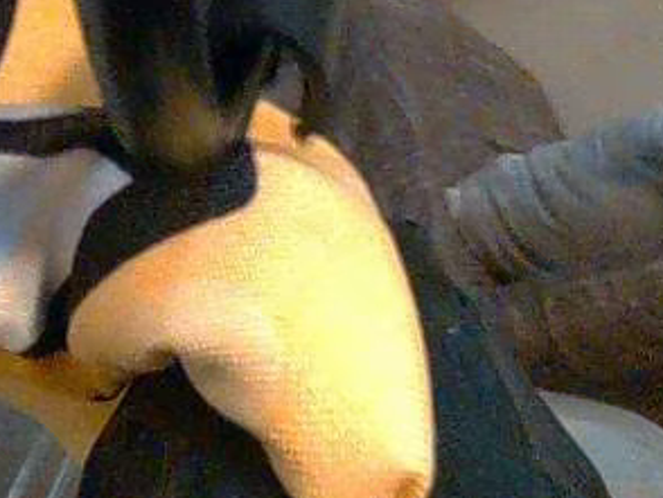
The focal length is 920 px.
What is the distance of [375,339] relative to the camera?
6.3 cm

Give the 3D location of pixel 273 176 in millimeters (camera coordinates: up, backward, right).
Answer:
(5, -66, -4)

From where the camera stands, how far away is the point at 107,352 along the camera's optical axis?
6.6 centimetres

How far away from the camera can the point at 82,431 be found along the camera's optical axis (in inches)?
3.21

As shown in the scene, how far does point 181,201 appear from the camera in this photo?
64mm

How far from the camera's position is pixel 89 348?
0.220ft

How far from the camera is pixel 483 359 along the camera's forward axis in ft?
0.232

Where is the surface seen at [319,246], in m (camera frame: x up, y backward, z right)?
(0.000, -0.064, -0.001)

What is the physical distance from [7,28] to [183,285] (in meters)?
0.042

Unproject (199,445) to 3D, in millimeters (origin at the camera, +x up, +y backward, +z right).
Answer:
(-13, -62, -9)

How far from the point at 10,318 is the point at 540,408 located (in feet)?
0.137

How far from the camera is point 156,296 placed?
6.2 cm

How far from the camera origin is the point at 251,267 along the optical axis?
0.202ft

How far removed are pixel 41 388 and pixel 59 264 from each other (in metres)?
0.013

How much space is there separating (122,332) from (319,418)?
0.015 metres

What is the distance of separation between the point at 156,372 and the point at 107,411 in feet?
0.046

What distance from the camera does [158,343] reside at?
6.2 centimetres
